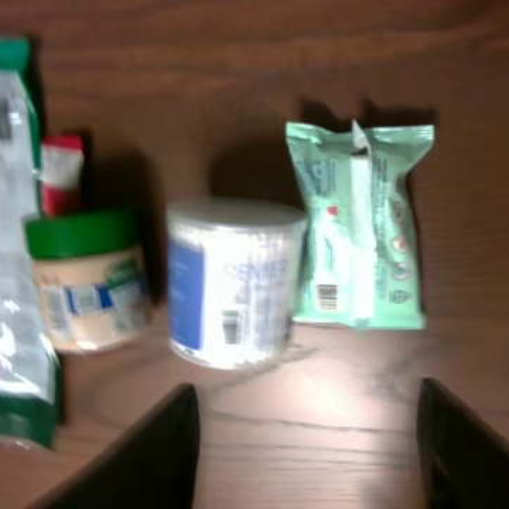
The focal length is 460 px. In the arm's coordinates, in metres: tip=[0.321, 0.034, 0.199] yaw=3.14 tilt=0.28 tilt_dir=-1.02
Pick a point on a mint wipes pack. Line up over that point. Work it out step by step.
Mint wipes pack: pixel (358, 291)
Going straight down, the gripper lands at: (348, 255)
Error right in the picture: about 0.007 m
Error up in the picture: about -0.024 m
Picture right, in the arm's axes = (cos(yaw), sin(yaw)) = (cos(3.14), sin(3.14)) = (-1.000, 0.002)
Picture up, in the arm's axes = (-sin(yaw), cos(yaw)) = (-0.002, -1.000)
Move = error right * picture right + error up * picture up = 0.007 * (-1.000, 0.002) + (-0.024) * (-0.002, -1.000) = (-0.007, 0.024) m
New position = tip + move = (0.321, 0.034) + (-0.007, 0.024) = (0.314, 0.058) m
Distance to move = sqrt((-0.007)^2 + 0.024^2) = 0.025 m
Already lined up (within 0.02 m)? 0.025 >= 0.02, so no
